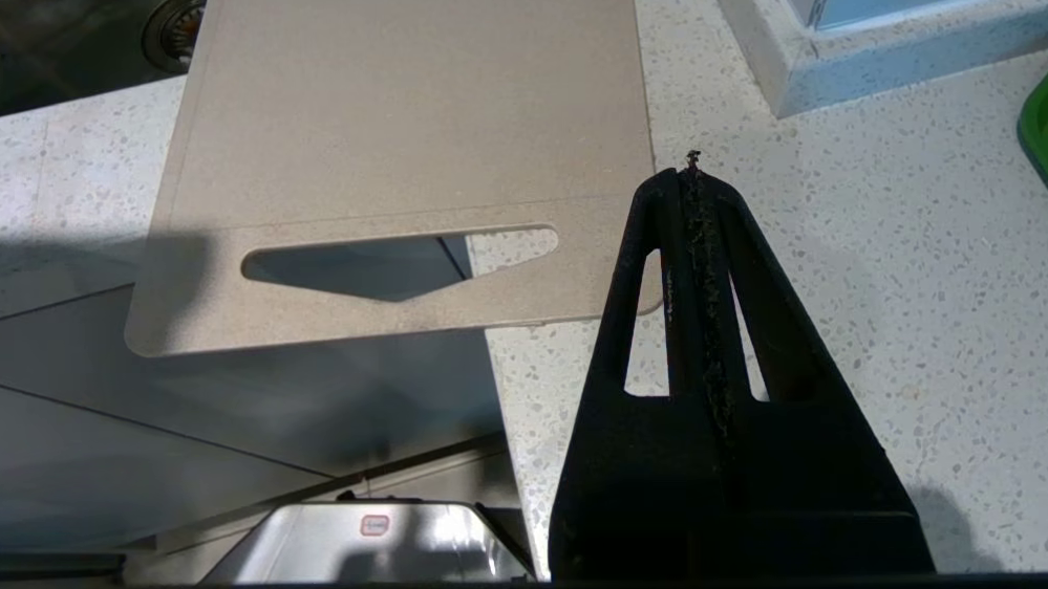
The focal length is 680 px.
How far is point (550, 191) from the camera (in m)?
0.33
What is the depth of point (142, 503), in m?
0.81
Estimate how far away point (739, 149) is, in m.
0.34
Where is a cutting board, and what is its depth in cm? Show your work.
Pixel: (415, 102)
Edges: (185, 95), (643, 95)
Size in the image = 643 - 185 = 458 px
Actual size ~ 24.8 cm
Distance = focal length * actual size / size in the image = 680 * 24.8 / 458 = 36.8 cm
